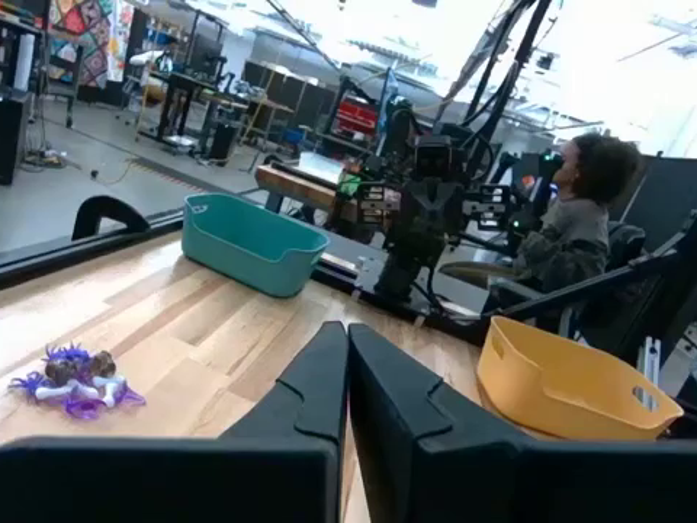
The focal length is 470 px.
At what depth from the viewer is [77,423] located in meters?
0.309

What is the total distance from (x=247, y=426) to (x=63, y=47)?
6089 millimetres

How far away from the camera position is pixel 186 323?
49.2 centimetres

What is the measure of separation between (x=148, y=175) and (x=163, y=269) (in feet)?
14.295

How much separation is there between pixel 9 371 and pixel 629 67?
219.92 inches

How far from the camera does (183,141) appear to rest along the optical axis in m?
5.381

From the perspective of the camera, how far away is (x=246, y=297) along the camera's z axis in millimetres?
614

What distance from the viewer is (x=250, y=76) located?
5057mm

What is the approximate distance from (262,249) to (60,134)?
5.064 metres

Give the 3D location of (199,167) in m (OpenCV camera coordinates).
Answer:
(-1.672, -1.050, 5.145)

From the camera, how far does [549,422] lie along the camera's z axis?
54.8cm

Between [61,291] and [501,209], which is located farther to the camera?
[501,209]

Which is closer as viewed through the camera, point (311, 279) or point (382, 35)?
point (311, 279)

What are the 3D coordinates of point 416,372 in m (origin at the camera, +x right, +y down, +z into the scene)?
(0.011, 0.018, 0.077)

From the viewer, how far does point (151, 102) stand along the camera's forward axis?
5.479m

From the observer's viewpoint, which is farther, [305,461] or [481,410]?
[481,410]

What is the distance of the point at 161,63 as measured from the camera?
504.1 cm

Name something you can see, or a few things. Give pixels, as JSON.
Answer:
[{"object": "chair", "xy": [626, 243]}]
